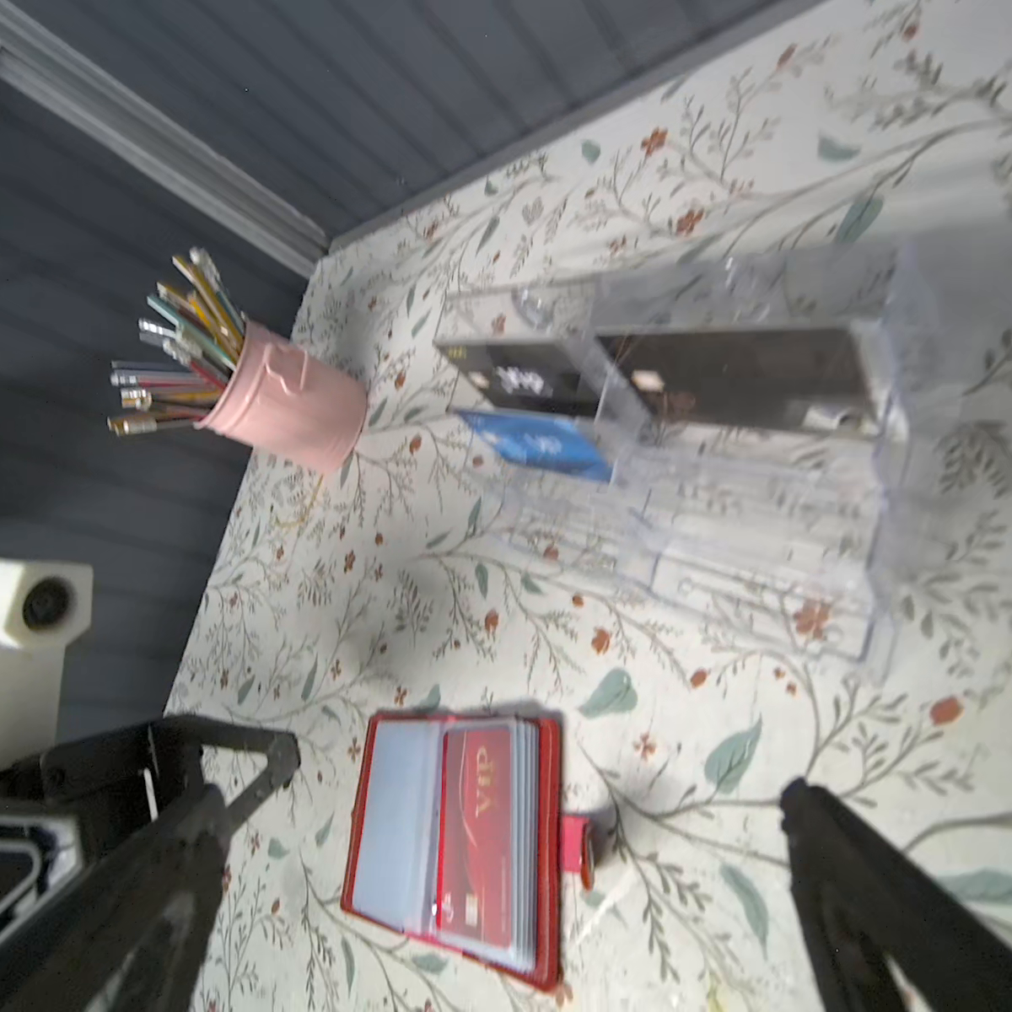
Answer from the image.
Scanning the image left to right, which of the black VIP credit card at (784, 381) or the red VIP card at (475, 831) would the arm reach last? Answer in JSON.
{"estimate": "the black VIP credit card"}

To keep a tool well away from the red VIP card at (475, 831), on which side of the black VIP credit card at (784, 381) should it wait, left or right in the image? Answer in JSON.
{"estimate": "right"}

With +z pointing forward from the camera, does the black VIP credit card at (784, 381) have the greater z coordinate compared with the red VIP card at (475, 831)? Answer in JSON.
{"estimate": "no"}

